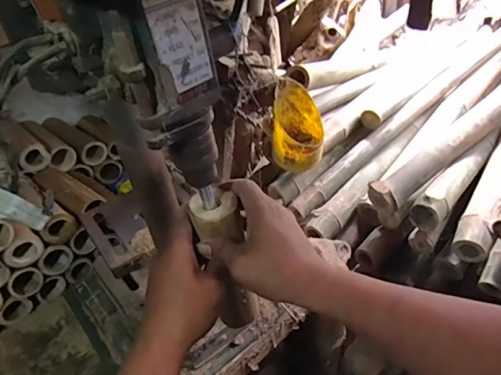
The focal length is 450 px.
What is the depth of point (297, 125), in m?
0.756
